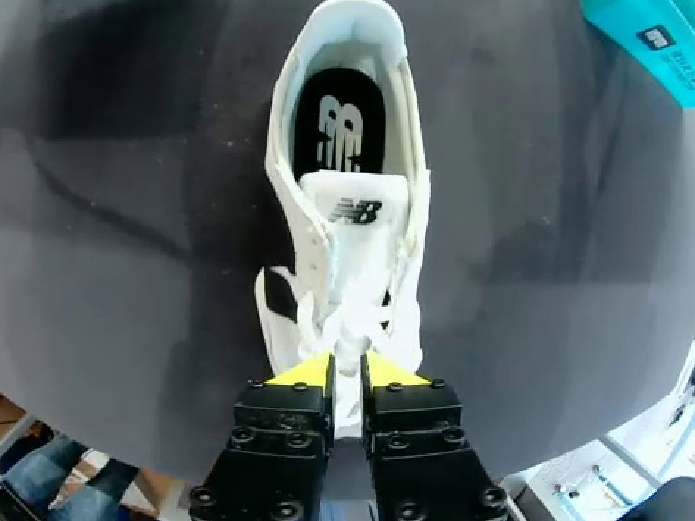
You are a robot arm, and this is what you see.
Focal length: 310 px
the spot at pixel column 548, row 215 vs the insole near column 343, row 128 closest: the insole near column 343, row 128
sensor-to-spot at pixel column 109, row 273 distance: 22.2 cm
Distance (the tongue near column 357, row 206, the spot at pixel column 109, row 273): 24.4 cm
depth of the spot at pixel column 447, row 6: 20.8 cm
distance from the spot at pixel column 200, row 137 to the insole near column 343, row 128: 11.9 cm
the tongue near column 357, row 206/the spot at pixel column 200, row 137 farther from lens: the spot at pixel column 200, row 137
